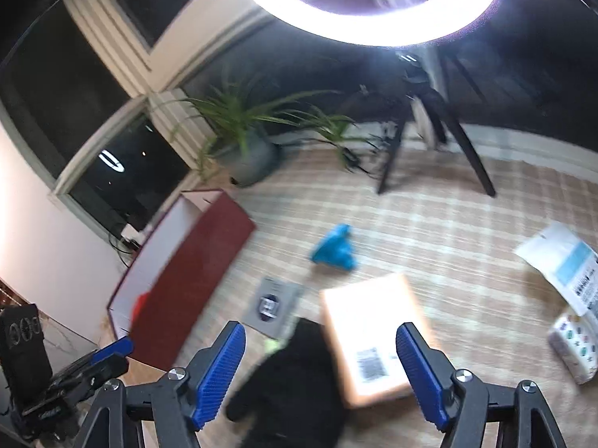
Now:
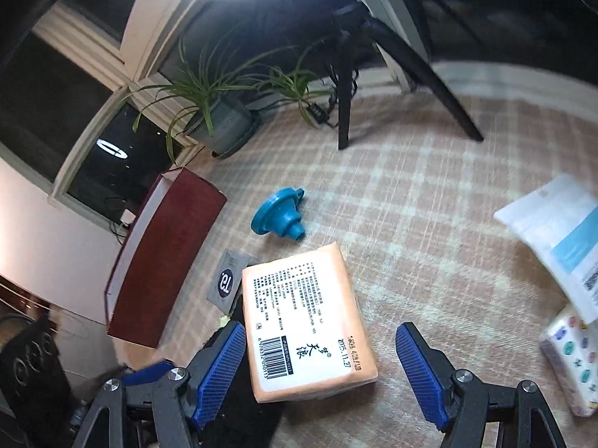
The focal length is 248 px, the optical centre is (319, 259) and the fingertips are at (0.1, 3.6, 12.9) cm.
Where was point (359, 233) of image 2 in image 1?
[406, 266]
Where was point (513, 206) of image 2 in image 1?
[525, 246]
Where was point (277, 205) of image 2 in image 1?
[338, 238]
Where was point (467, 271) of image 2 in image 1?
[493, 293]
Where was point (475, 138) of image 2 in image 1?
[491, 193]
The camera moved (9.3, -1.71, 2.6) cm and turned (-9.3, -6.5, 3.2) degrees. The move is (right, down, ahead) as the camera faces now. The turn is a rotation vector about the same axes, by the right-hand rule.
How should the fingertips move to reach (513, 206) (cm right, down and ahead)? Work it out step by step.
Same point in image 1: (525, 246)
Lens distortion: too large to triangulate
Depth: about 13.3 cm
Right of the camera: about 13.7 cm
Down from the camera: about -3.8 cm
Offset = (right, down, depth) - fingertips = (13.7, -3.8, 13.3) - (0.1, 3.6, 12.9) = (13.6, -7.4, 0.4) cm
Is that point where the fingertips would close? no
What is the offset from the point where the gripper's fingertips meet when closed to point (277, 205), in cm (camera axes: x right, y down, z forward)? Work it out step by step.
Same point in image 1: (338, 238)
Lens distortion: small
Corrected for the turn = (338, 238) rotated by (9.3, 6.5, -3.2) degrees = (365, 194)
Shift in x = 365 - 277 = 88 px
Pixels from centre = 365 - 319 = 46 px
Depth = (focal length * move right - pixels from centre * move ahead) / shift = (248 * 9.3 - 46 * 2.6) / 88 = (2306.4 - 119.6) / 88 = 2186.8 / 88 = 24.9 cm
Right of the camera: about -4.3 cm
Down from the camera: about -5.6 cm
Offset = (right, down, depth) - fingertips = (-4.3, -5.6, 24.9) - (0.1, 3.6, 12.9) = (-4.4, -9.2, 12.0) cm
Is that point where the fingertips would close? no
